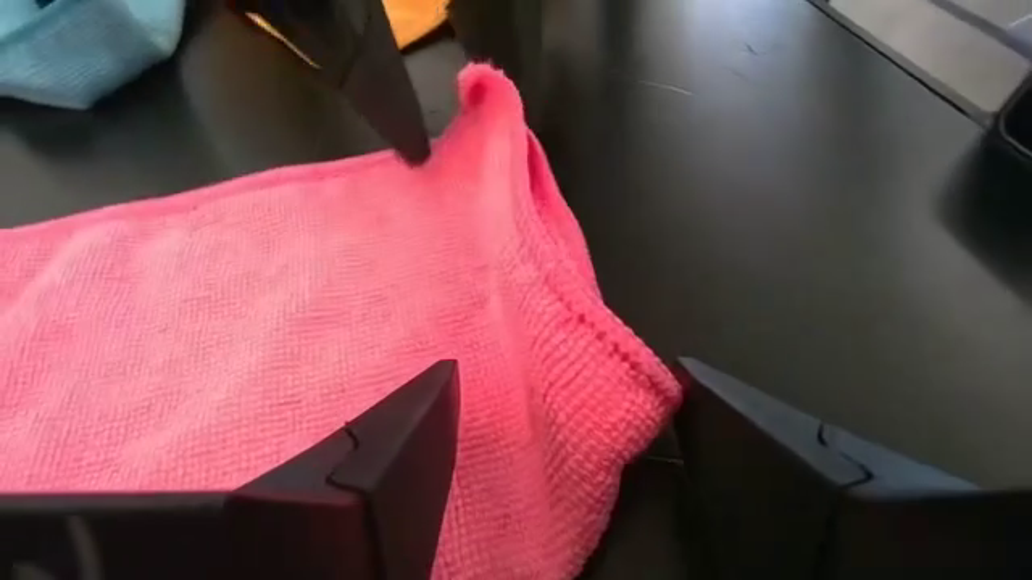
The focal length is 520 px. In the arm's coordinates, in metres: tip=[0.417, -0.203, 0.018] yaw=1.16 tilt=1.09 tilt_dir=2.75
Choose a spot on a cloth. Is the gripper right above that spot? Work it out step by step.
Cloth: at (223, 311)
Going straight down, the gripper lands at: (568, 386)
Gap right in the image ≈ -0.098 m
Gap up in the image ≈ 0.039 m
Image right, in the arm's axes = (cos(yaw), sin(yaw)) = (cos(1.16), sin(1.16)) = (0.399, 0.917)
Image up, in the arm's axes = (-sin(yaw), cos(yaw)) = (-0.917, 0.399)
Move = gap right × image right + gap up × image up = -0.098 × (0.399, 0.917) + 0.039 × (-0.917, 0.399) = (-0.075, -0.074) m
New position = tip + move = (0.417, -0.203) + (-0.075, -0.074) = (0.342, -0.277) m
Length of the move = √((-0.075)² + (-0.074)²) = 0.105 m
Lined up (within 0.02 m)? 0.105 ≥ 0.02, so no
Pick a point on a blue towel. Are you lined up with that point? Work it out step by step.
Blue towel: at (81, 45)
Going straight down, the gripper lands at: (568, 386)
Gap right in the image ≈ -0.208 m
Gap up in the image ≈ 0.180 m
Image right, in the arm's axes = (cos(yaw), sin(yaw)) = (cos(1.16), sin(1.16)) = (0.399, 0.917)
Image up, in the arm's axes = (-sin(yaw), cos(yaw)) = (-0.917, 0.399)
Move = gap right × image right + gap up × image up = -0.208 × (0.399, 0.917) + 0.180 × (-0.917, 0.399) = (-0.248, -0.119) m
New position = tip + move = (0.417, -0.203) + (-0.248, -0.119) = (0.169, -0.322) m
Length of the move = √((-0.248)² + (-0.119)²) = 0.275 m
Lined up (within 0.02 m)? 0.275 ≥ 0.02, so no
